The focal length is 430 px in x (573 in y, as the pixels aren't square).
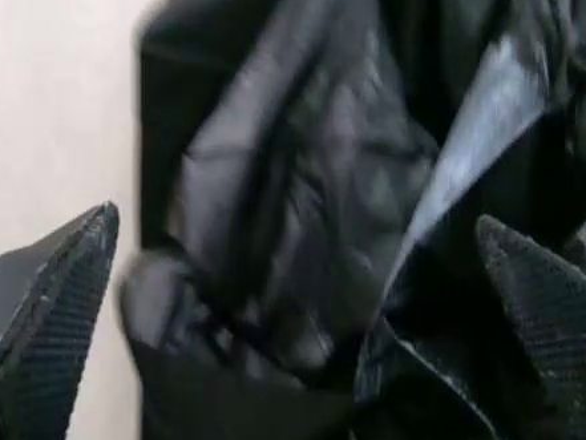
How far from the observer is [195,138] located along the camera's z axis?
229 millimetres

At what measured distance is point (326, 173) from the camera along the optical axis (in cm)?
20.7

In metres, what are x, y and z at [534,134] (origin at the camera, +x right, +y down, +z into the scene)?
(0.098, -0.026, 0.187)

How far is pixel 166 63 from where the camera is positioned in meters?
0.227

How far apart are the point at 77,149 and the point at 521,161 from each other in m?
0.335

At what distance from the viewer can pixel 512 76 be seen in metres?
0.183

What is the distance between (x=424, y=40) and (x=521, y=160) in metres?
0.058

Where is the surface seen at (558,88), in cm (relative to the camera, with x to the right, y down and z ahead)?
(10.7, -4.0, 18.6)

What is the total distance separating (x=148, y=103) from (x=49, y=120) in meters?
0.195

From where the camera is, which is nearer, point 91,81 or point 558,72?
point 558,72

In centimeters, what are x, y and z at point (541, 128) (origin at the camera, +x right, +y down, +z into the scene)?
(10.1, -2.8, 18.8)

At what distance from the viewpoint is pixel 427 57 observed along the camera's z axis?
208mm

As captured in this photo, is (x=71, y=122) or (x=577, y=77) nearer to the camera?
(x=577, y=77)

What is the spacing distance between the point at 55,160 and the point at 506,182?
36.1 centimetres

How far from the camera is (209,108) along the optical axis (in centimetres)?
22.8

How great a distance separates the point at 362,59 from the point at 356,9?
17 millimetres

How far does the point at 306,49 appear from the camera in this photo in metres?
0.206

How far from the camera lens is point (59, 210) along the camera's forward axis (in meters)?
0.384

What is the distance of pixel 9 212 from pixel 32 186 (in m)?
0.044

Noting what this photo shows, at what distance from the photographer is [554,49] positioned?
18.5 cm
